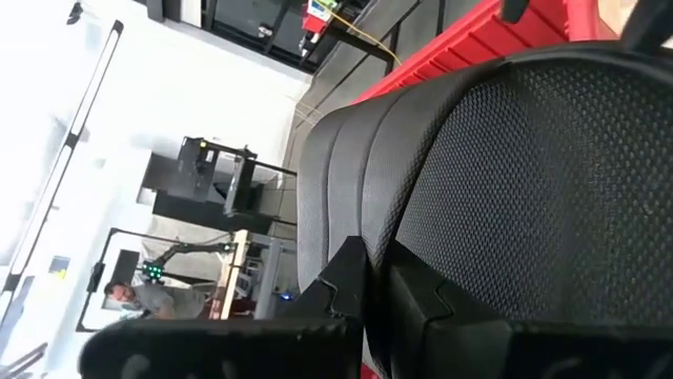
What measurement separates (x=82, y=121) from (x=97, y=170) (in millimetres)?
530

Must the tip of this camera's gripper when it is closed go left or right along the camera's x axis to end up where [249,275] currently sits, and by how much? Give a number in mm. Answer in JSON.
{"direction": "left", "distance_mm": 906}

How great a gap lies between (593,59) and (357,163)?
66 millimetres

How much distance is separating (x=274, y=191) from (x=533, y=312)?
4703mm

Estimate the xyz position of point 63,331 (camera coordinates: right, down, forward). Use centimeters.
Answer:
(-257.1, 128.4, 313.5)

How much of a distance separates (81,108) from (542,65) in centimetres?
464.5

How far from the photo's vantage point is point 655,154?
0.083 metres

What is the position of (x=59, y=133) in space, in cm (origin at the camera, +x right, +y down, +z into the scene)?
(-299.5, -63.9, 359.5)

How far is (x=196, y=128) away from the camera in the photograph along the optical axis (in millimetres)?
4722

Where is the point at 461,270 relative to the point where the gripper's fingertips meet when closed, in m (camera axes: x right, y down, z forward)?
(0.035, 0.009, 0.015)

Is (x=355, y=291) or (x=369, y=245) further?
(x=369, y=245)

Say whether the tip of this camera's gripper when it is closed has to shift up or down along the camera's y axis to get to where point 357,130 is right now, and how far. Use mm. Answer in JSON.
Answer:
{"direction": "up", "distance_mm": 40}

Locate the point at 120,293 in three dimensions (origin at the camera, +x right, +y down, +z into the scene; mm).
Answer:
(-2080, 949, 3197)

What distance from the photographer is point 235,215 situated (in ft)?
11.739

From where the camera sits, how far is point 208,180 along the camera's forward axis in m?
3.367

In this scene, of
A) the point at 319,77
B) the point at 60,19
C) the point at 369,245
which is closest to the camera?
the point at 369,245

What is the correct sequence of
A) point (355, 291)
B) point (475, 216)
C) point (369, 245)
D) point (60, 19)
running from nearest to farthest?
point (355, 291), point (369, 245), point (475, 216), point (60, 19)

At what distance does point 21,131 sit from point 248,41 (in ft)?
11.030

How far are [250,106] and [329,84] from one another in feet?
4.328

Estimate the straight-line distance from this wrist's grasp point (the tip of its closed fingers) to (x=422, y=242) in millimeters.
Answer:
34

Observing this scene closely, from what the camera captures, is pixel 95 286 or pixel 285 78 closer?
pixel 95 286

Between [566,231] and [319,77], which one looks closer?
[566,231]

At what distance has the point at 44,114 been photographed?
136.83 inches

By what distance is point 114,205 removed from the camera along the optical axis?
12.089 feet

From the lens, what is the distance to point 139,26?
4.681m

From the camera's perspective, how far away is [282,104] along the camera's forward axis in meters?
5.559

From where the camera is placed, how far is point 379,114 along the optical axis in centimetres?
10.8
